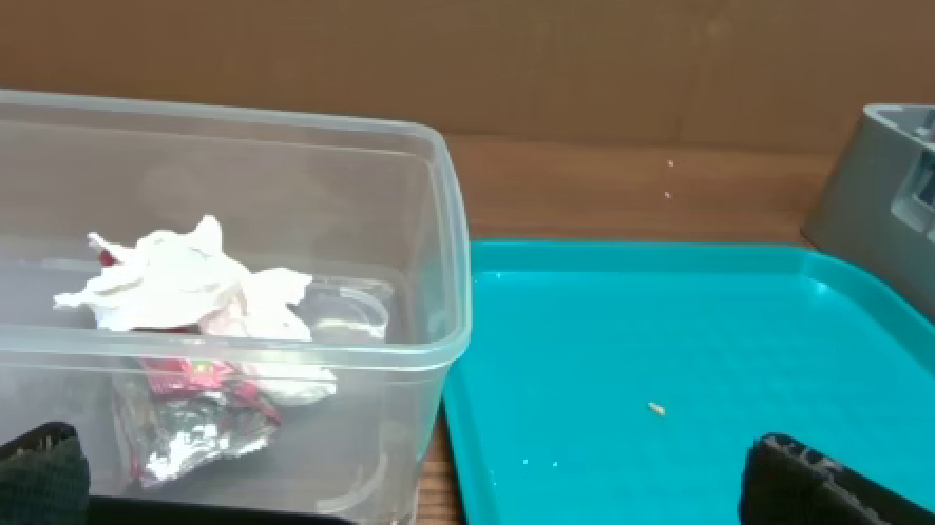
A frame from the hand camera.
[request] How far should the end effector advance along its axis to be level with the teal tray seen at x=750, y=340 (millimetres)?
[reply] That'd be 256 mm.
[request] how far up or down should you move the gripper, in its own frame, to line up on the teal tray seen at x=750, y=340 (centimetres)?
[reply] It's 16.6 cm down.
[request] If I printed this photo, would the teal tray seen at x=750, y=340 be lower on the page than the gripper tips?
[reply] No.
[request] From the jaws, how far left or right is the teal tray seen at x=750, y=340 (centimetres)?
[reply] Around 19.4 cm right.
